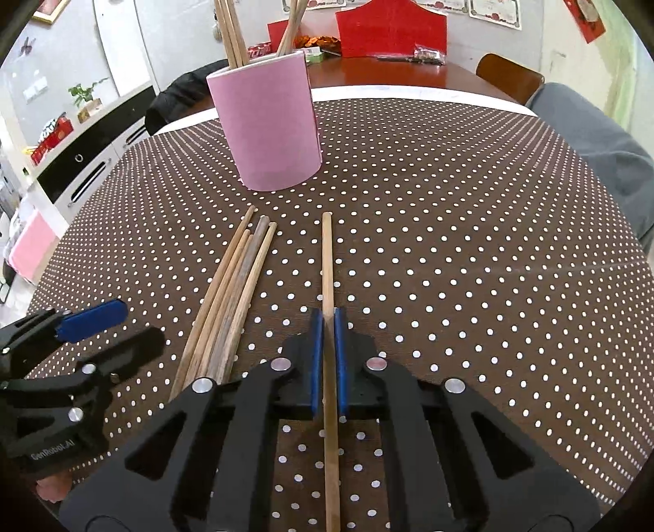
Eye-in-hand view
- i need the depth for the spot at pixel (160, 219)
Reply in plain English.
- 20.5 cm from the camera.
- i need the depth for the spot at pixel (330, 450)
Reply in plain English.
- 8.5 cm from the camera.
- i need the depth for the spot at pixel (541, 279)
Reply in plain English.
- 12.1 cm from the camera.
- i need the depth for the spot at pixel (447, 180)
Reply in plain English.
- 18.9 cm from the camera.
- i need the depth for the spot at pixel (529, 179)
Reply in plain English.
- 18.0 cm from the camera.
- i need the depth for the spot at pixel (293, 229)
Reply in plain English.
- 17.2 cm from the camera.
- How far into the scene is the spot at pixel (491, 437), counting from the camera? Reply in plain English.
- Roughly 4.4 cm.
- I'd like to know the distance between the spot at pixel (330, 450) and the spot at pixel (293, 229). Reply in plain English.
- About 13.6 cm apart.
